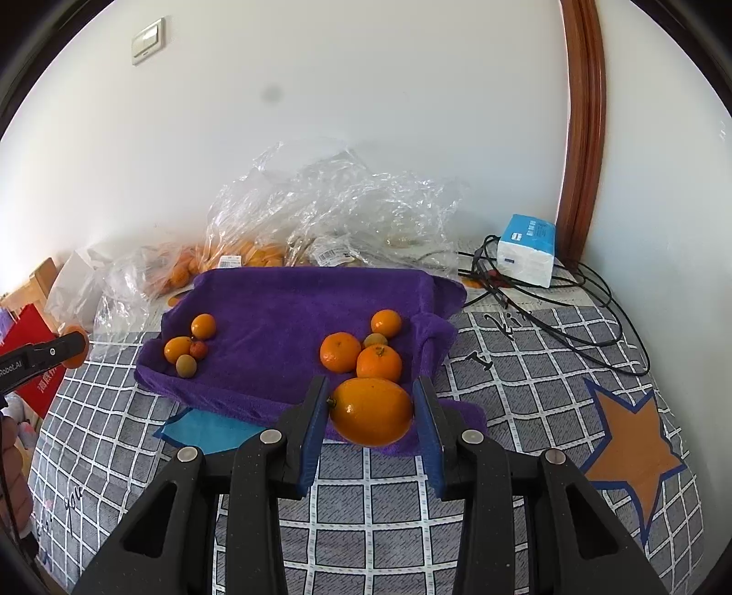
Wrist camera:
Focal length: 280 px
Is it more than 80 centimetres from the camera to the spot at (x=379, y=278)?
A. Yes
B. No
B.

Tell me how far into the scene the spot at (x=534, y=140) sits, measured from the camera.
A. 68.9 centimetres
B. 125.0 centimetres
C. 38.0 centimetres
C.

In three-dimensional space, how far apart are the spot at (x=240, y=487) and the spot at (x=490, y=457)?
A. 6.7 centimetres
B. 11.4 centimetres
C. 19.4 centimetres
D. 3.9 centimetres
A.

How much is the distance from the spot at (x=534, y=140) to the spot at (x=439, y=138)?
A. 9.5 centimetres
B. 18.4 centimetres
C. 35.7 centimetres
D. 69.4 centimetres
B.

